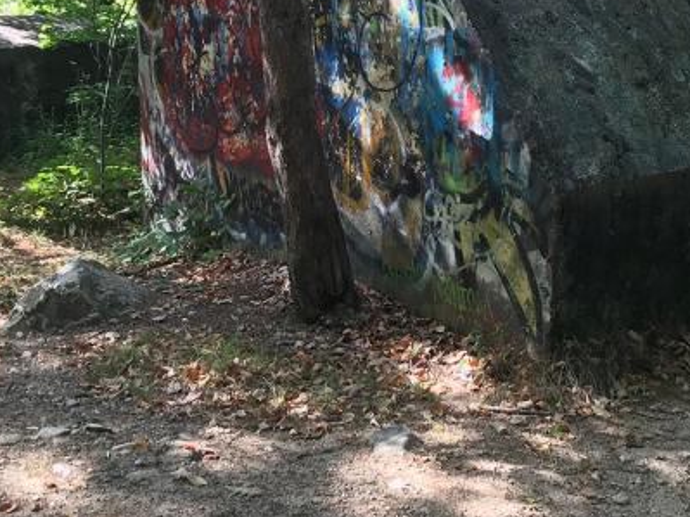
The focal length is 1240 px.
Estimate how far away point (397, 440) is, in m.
5.953
